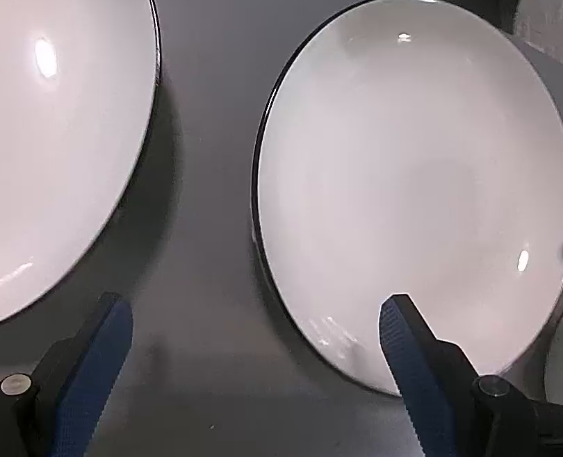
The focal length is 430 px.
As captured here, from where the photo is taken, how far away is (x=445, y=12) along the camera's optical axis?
6.38 inches

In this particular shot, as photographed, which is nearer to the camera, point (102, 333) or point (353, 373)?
point (102, 333)

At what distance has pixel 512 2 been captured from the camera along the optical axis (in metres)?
0.49

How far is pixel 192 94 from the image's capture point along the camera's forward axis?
6.57 inches

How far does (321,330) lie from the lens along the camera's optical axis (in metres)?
0.16

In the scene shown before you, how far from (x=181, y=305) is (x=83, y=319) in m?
0.04

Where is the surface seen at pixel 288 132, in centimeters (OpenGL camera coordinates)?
(0.3, 3.4, -15.1)

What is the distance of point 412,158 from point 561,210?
0.283 feet

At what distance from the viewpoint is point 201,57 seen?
16.8cm

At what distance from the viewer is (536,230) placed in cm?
18.8

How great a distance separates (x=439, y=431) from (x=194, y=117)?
143 mm

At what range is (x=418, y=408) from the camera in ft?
0.28

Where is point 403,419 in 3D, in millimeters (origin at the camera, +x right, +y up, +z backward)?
(62, -97, -196)

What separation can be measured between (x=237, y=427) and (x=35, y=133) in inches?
5.75

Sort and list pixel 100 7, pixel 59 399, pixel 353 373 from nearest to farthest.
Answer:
pixel 59 399, pixel 100 7, pixel 353 373

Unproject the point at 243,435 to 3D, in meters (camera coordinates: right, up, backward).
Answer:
(-0.015, -0.092, -0.173)

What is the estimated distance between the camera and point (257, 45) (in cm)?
17.5

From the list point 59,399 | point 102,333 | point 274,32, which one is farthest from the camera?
point 274,32

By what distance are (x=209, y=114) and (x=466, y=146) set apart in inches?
4.74

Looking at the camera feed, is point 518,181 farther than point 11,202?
Yes

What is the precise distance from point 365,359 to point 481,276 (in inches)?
2.86

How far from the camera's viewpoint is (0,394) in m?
0.06

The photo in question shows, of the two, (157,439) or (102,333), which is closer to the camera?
(102,333)
